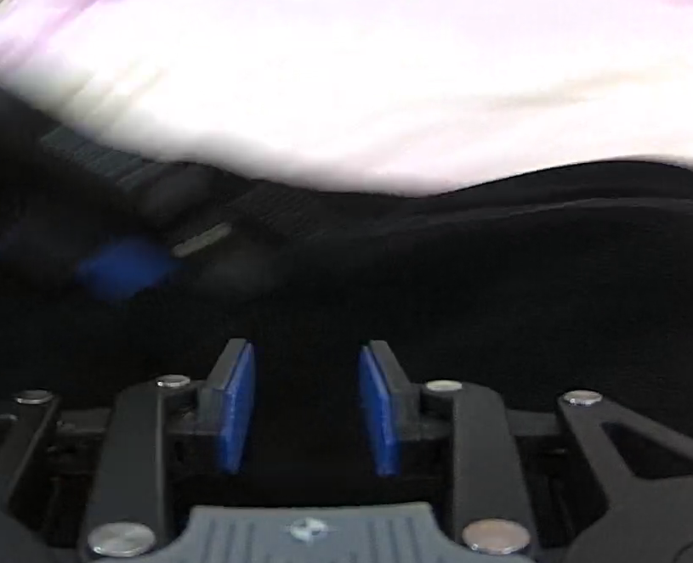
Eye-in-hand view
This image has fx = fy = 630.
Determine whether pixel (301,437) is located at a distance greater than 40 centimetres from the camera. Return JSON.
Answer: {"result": false}
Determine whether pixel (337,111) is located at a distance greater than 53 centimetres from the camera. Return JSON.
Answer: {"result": false}
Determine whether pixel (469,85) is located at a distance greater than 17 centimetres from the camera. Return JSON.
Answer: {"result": true}
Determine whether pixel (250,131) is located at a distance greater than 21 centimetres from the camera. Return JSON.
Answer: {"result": true}
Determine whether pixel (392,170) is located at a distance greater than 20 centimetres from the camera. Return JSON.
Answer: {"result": true}
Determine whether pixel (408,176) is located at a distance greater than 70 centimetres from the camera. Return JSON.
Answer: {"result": false}
